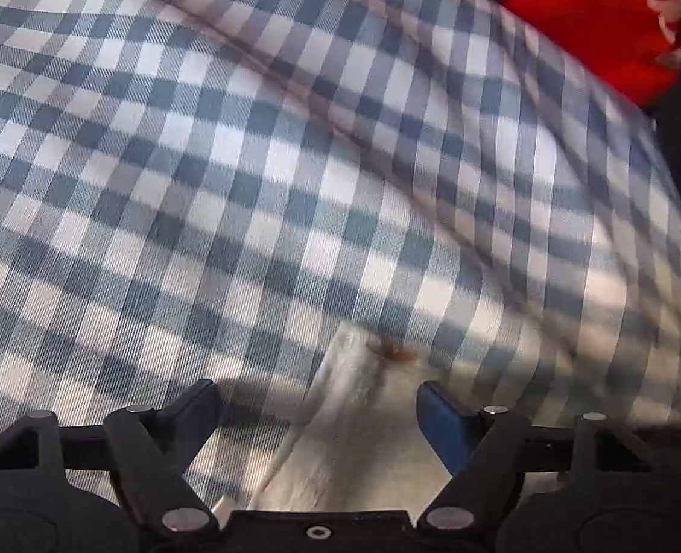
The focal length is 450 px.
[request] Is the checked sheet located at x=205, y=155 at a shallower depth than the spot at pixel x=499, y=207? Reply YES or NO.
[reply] YES
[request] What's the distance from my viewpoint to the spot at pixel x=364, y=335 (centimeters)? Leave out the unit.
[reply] 17.3
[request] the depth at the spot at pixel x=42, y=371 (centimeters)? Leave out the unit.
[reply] 13.1
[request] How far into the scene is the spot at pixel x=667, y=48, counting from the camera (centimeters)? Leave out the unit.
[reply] 25.7
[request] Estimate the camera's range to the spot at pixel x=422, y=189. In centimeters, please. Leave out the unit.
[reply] 22.3
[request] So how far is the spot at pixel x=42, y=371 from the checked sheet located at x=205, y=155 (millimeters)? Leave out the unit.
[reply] 109
